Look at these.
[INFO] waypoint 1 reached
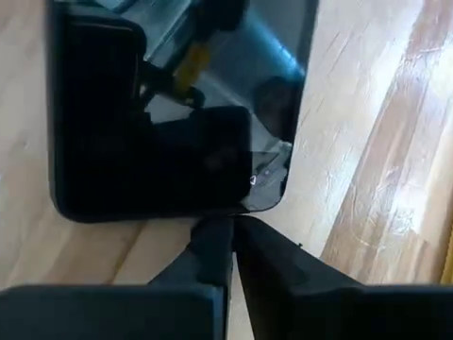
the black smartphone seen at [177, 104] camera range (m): 0.081
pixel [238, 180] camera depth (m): 0.090
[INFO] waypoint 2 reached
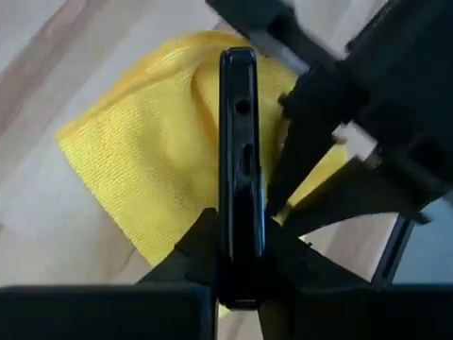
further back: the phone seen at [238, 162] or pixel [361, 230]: pixel [361, 230]
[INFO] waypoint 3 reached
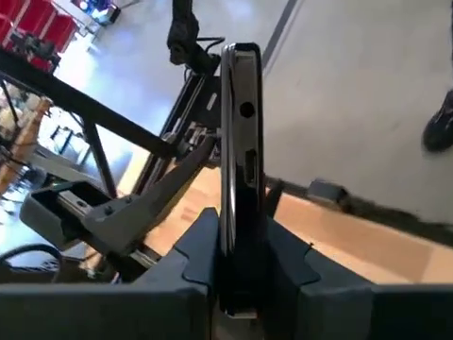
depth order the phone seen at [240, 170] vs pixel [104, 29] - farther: pixel [104, 29]
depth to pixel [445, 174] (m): 1.130
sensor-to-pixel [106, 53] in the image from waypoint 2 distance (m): 0.200
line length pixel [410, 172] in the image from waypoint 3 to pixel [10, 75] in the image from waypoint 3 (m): 1.289
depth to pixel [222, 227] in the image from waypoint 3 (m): 0.079
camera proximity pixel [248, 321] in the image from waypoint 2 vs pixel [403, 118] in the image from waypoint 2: pixel [403, 118] in the image from waypoint 2
